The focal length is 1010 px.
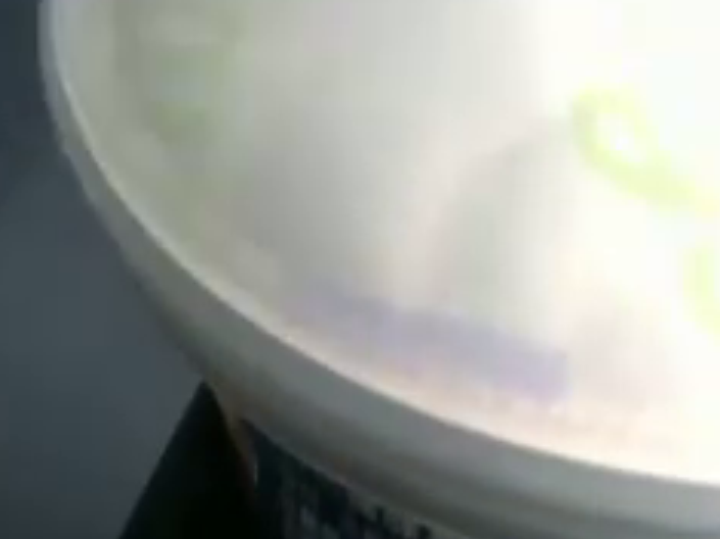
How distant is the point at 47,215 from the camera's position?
34.5 centimetres

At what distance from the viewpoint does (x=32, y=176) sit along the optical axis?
35.8 centimetres

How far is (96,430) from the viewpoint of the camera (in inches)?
11.69

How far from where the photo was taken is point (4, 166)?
1.176 ft

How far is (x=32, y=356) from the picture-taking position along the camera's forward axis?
0.313m

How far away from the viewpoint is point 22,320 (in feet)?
1.051

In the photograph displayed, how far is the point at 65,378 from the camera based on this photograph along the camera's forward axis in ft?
1.010
